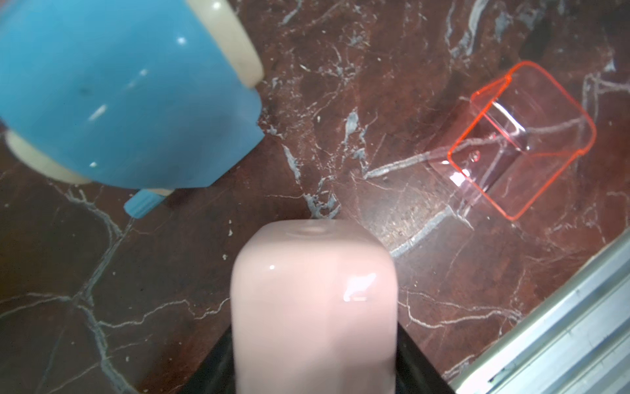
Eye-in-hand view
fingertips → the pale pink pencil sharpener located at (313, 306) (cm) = 3.1
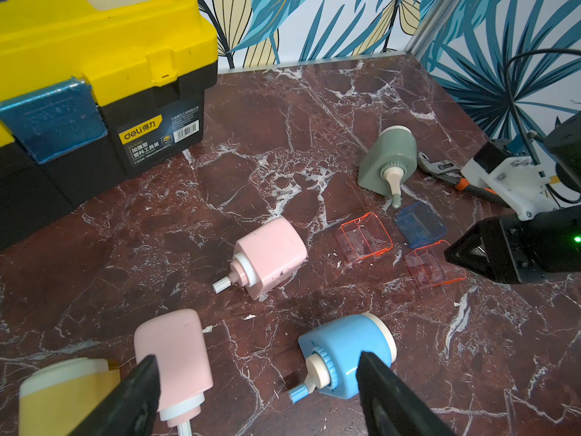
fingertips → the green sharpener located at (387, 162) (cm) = 35.1
